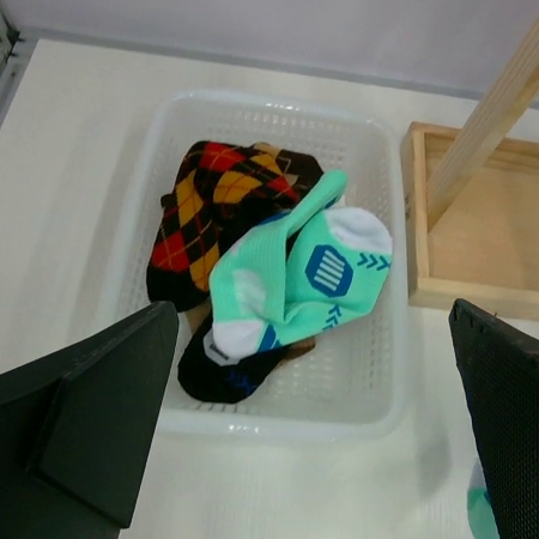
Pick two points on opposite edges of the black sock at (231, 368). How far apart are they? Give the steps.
True span ≈ 8.0 cm
Opposite edges: (186, 350), (262, 381)
Apparent span = √((262 - 186)² + (381 - 350)²) = 82 px
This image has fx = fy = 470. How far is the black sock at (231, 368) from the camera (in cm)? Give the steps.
Depth = focal length · true span / apparent span = 470 · 8.0 / 82 = 45.9 cm
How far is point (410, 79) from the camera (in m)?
0.72
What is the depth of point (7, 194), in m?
0.54
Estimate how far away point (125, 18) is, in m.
0.65
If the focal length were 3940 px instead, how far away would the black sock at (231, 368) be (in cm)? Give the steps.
Depth = focal length · true span / apparent span = 3940 · 8.0 / 82 = 384.4 cm
